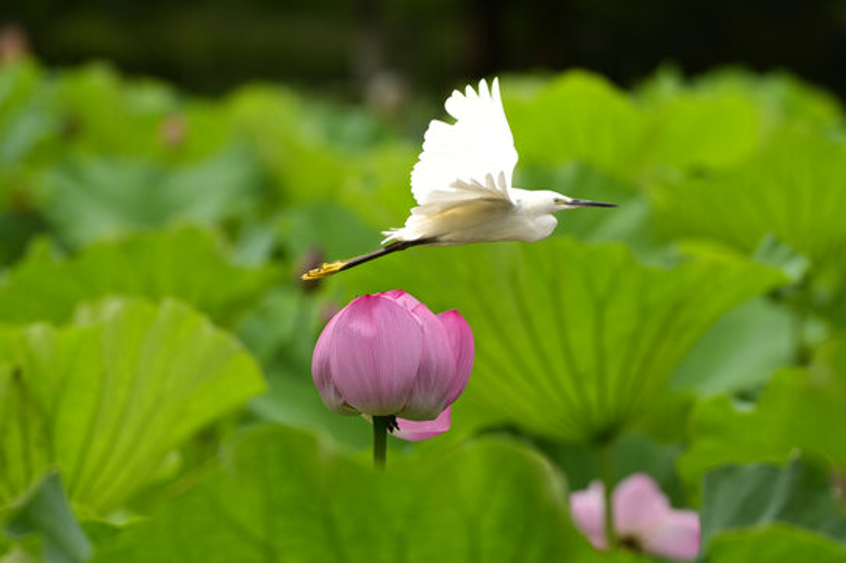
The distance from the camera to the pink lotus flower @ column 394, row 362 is 1.45 m.
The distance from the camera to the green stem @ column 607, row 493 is 2.16 m.
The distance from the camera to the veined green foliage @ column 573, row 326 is 2.33 m.
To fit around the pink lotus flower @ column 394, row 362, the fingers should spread 0.14 m.
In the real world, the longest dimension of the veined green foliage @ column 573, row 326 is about 0.61 m.
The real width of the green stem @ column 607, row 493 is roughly 0.01 m.
